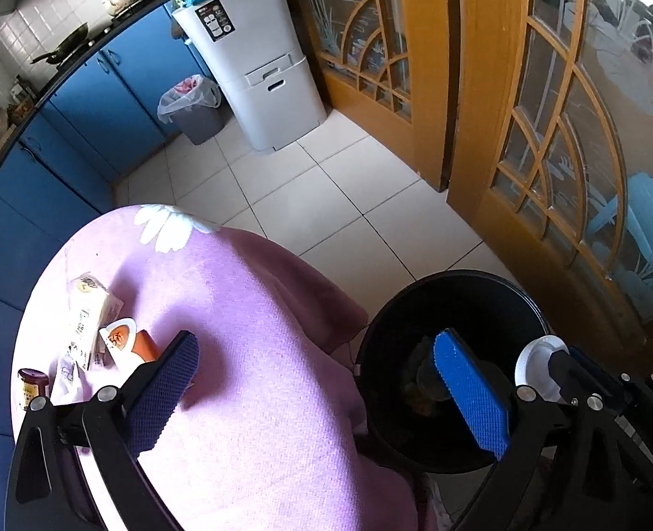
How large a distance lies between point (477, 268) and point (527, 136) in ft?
1.394

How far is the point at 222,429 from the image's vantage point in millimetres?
147

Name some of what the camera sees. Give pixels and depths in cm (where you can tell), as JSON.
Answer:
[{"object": "purple tablecloth", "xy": [242, 329], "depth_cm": 17.2}, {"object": "black bin", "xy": [494, 292], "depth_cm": 29.2}, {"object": "jar", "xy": [30, 387]}]

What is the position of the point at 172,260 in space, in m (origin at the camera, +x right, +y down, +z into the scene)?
(-0.124, -0.003, 0.208)

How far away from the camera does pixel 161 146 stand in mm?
1386

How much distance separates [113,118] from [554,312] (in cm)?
199.9

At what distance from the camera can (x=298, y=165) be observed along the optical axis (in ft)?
3.464

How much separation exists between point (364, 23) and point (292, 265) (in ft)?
2.323

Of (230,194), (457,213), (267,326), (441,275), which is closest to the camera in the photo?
(267,326)

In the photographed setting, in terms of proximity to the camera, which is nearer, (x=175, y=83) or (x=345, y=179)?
(x=345, y=179)

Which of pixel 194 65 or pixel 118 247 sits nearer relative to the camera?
pixel 118 247

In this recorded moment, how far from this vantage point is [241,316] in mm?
175

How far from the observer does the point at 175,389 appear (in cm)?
8.5

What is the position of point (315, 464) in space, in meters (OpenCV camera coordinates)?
(-0.005, 0.108, 0.130)

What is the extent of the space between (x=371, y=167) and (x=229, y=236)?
0.859 meters

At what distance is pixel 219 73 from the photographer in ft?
2.547

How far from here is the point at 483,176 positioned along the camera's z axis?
603 millimetres

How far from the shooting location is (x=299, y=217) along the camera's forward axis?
95.3 cm
